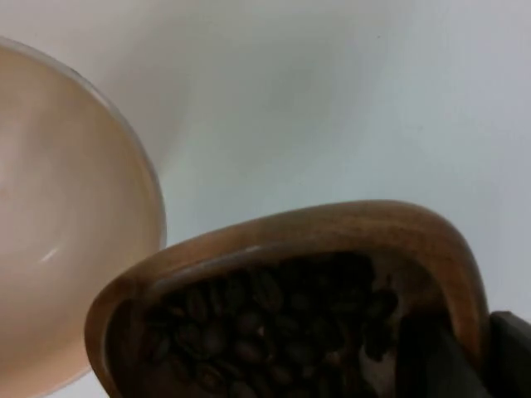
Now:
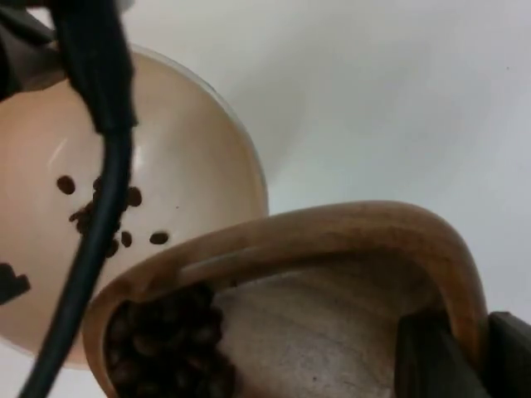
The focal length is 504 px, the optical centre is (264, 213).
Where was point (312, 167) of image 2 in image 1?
[199, 159]
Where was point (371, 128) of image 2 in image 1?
[254, 113]
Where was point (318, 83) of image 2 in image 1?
[193, 70]
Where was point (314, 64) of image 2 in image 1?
[187, 49]
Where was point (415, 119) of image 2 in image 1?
[296, 100]
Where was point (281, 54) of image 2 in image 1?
[150, 41]
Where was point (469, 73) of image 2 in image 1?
[342, 50]
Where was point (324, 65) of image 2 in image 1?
[198, 51]
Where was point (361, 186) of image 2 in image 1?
[252, 173]
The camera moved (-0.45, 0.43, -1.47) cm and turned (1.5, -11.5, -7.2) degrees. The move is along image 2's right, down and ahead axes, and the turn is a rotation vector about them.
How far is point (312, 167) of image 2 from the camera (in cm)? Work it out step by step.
Same point in image 1: (199, 159)
Lens distortion: small
Without the rotation = (199, 159) rotated by (-1.5, 11.5, 7.2) degrees = (307, 171)
Parallax in x = 307 − 312 = -5 px, too small to triangulate
Depth ≈ 33.6 cm
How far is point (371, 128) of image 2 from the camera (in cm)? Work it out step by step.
Same point in image 1: (254, 113)
Lens distortion: small
Without the rotation = (254, 113) rotated by (-1.5, 11.5, 7.2) degrees = (368, 131)
Parallax in x = 368 − 371 = -3 px, too small to triangulate
Depth ≈ 33.5 cm
